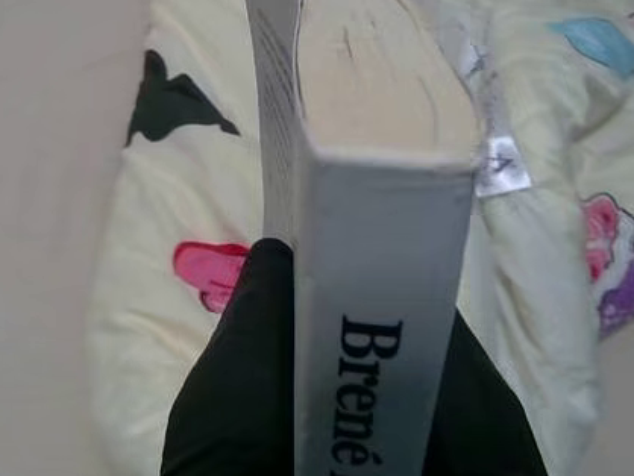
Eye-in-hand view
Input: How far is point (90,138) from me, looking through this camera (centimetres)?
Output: 54.9 cm.
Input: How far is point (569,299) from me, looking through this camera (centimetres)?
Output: 36.7 cm.
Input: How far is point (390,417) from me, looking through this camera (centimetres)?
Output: 6.2 cm.
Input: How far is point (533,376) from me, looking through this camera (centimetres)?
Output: 35.6 cm.
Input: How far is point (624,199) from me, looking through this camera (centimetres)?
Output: 46.9 cm.
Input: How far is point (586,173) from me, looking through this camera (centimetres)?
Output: 47.6 cm.
